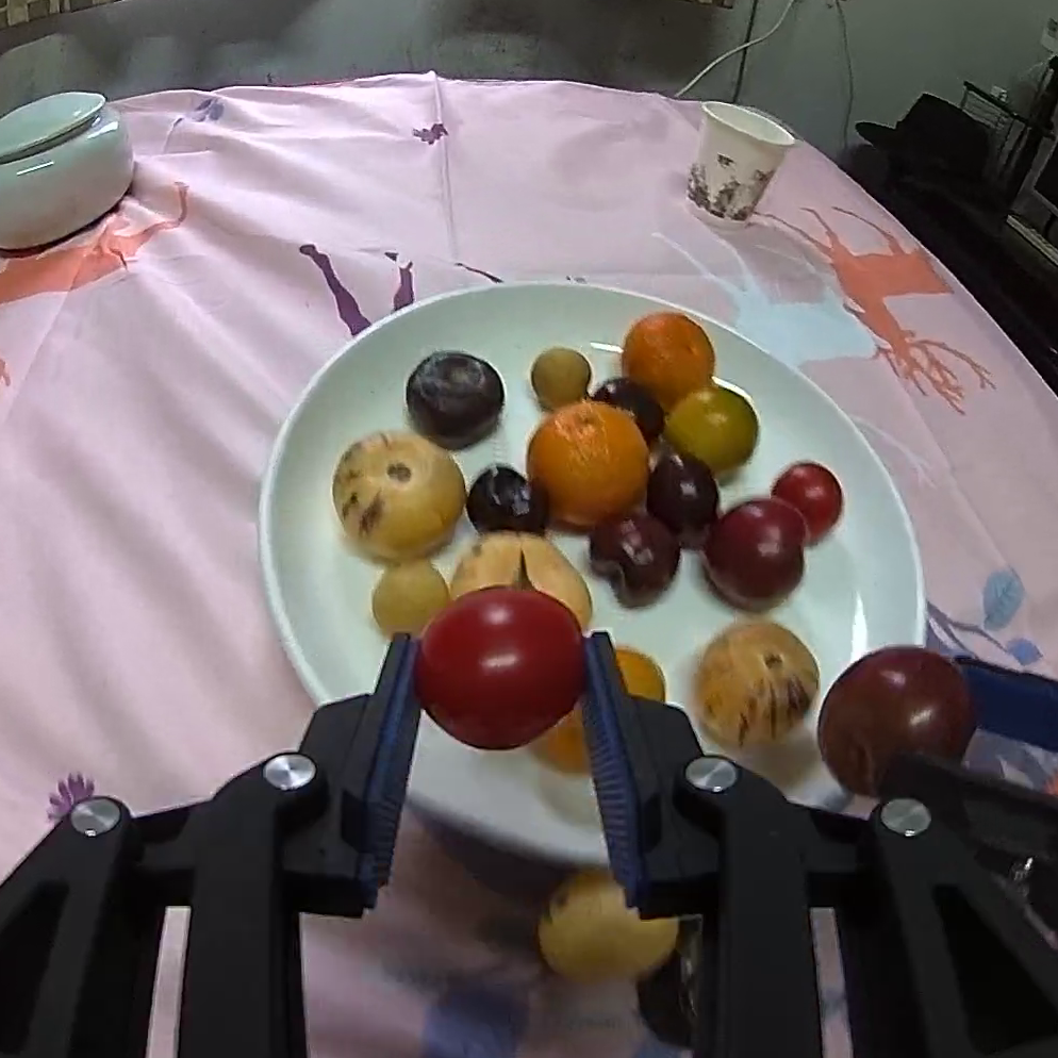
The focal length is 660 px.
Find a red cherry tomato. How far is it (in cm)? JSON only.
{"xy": [499, 670], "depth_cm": 10.8}
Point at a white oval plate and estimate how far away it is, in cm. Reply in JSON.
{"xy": [860, 597], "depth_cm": 23.5}
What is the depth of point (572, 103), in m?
0.562
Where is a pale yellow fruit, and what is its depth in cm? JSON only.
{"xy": [594, 939], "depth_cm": 14.0}
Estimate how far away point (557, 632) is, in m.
0.114
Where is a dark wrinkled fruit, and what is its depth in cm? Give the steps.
Location: (452, 391)
Endpoints: (410, 376), (497, 420)
Span in the image = √((497 − 410)² + (420 − 376)²) = 97 px
Actual span ≈ 3.9 cm
Depth = focal length × actual span / span in the image = 660 × 3.9 / 97 = 26.5 cm
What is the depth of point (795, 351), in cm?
35.3
